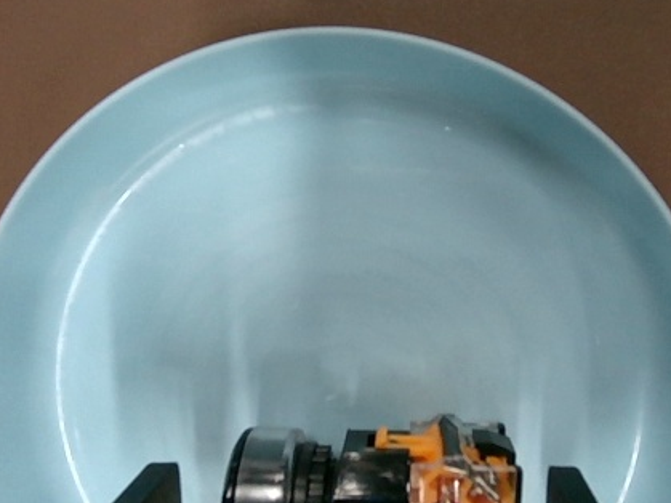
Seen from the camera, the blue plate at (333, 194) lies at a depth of 15.8cm.
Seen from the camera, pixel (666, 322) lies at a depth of 14.3cm.
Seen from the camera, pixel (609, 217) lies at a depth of 14.4cm.
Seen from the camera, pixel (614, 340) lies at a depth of 15.0cm.
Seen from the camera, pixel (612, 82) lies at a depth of 15.1cm.
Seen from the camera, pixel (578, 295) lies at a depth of 15.1cm.
